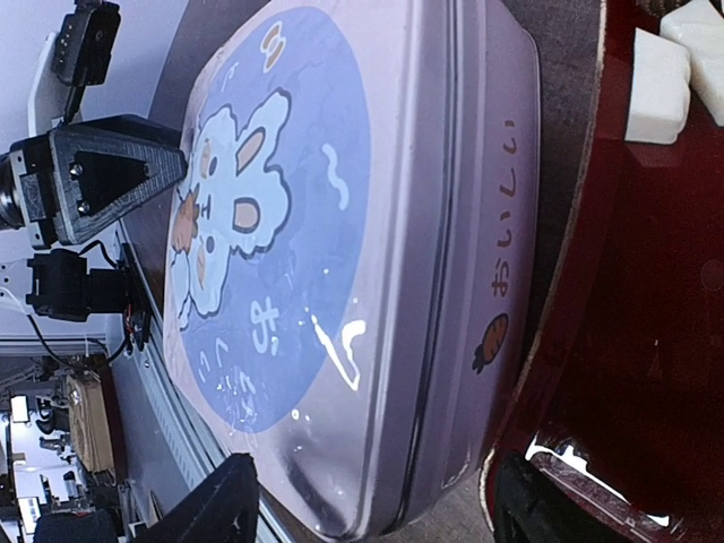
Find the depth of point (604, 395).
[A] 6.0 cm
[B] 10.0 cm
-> [B]
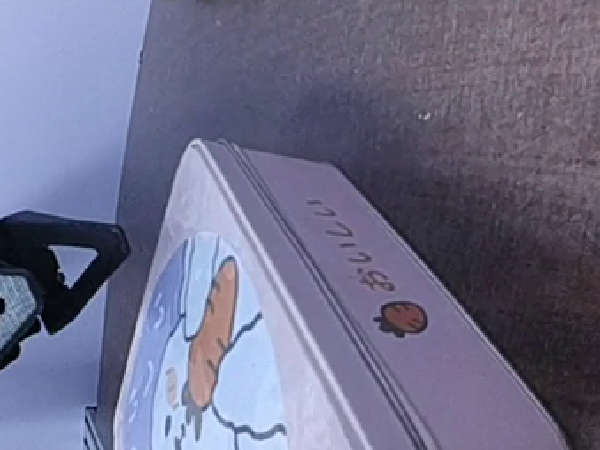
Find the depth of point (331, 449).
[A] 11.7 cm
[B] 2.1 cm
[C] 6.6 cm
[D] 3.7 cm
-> [A]
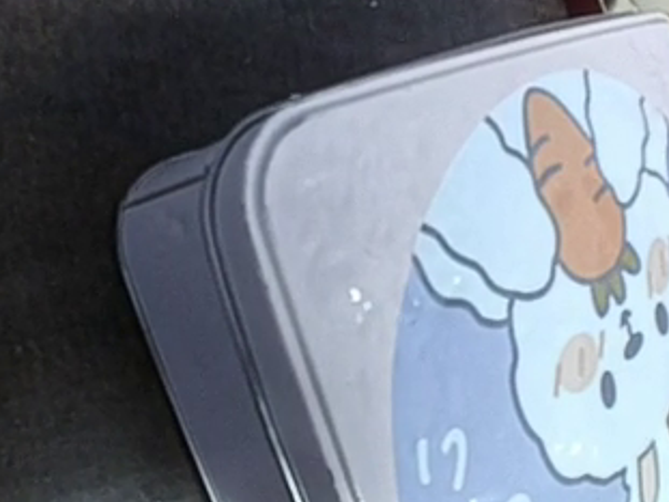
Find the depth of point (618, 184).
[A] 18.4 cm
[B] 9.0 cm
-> [A]
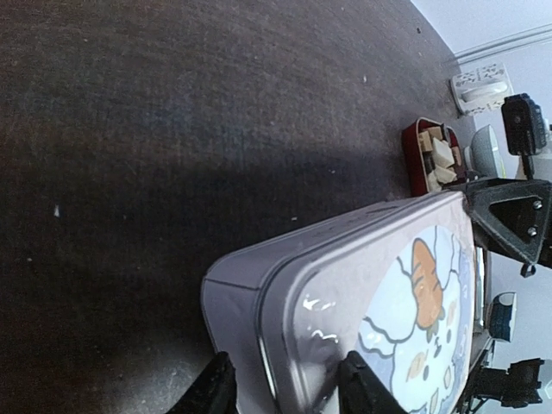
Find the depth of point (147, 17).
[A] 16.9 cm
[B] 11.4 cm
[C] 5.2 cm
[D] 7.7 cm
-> [B]
